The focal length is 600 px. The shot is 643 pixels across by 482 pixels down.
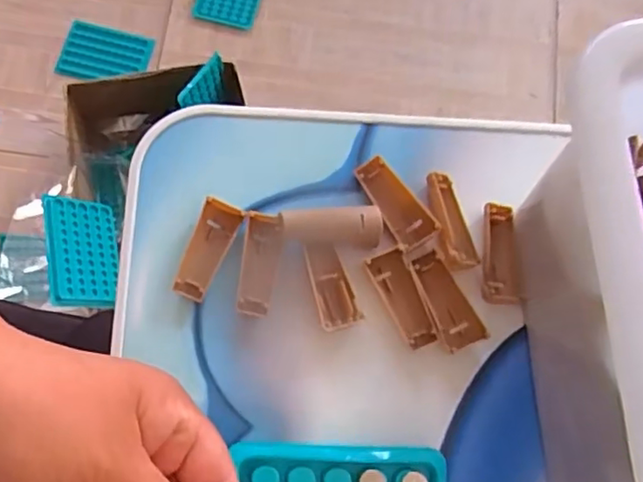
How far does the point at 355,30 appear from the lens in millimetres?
985

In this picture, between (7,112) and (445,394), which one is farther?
(7,112)

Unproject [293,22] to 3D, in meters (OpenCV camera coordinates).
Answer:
(-0.046, -0.342, 0.960)

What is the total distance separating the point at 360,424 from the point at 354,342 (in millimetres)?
38

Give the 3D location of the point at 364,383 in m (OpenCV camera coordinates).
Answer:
(0.020, 0.068, 0.291)

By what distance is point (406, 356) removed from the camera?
296mm

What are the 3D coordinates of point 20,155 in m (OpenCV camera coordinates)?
(-0.440, -0.125, 0.849)

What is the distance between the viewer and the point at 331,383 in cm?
29.0

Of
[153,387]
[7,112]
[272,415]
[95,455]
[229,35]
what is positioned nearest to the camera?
[95,455]

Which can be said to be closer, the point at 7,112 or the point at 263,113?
the point at 263,113

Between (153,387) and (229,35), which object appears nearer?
(153,387)

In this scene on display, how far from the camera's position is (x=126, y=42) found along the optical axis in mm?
920

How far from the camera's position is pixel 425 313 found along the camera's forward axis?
295 millimetres

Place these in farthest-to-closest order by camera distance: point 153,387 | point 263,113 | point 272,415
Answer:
point 263,113
point 272,415
point 153,387

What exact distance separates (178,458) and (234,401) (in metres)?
0.053

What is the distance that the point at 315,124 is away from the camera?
1.069 ft

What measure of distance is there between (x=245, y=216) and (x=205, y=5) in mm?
785

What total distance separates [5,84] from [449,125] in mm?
787

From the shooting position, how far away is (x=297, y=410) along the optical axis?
0.931 ft

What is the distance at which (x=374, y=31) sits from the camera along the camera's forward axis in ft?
3.252

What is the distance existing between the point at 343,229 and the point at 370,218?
0.015m

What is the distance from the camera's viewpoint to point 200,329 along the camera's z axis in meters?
0.287

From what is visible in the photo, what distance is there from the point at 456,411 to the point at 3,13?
3.079ft
